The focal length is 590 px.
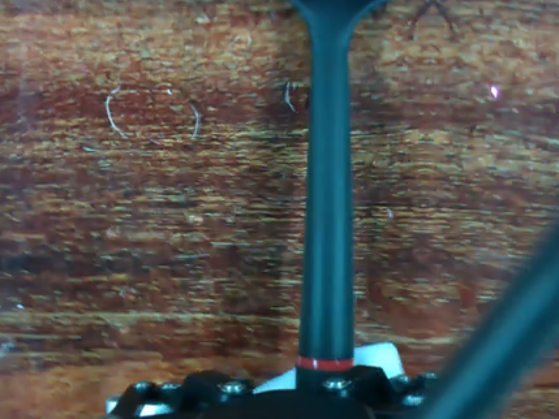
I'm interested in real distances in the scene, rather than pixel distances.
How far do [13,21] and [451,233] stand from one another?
21.3cm

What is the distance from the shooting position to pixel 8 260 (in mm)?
259

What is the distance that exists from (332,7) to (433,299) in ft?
0.441

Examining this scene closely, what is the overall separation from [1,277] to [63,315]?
1.22 inches

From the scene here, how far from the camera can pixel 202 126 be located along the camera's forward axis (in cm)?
26.2

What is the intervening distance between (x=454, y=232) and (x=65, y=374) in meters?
0.184

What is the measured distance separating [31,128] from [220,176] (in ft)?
0.275

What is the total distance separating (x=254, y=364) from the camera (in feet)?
0.864

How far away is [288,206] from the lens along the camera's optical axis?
0.865 ft

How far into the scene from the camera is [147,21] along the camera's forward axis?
0.261 m

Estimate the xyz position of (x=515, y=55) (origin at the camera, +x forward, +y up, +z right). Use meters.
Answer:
(0.267, 0.069, 0.106)

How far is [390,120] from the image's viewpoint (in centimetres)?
26.5

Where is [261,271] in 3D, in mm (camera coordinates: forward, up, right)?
(263, -28, -8)

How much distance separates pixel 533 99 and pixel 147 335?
0.203 meters

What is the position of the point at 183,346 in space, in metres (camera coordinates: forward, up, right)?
(0.262, -0.061, -0.043)

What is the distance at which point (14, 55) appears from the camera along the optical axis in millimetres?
259

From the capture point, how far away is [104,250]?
10.25 inches

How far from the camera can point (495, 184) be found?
0.874 ft
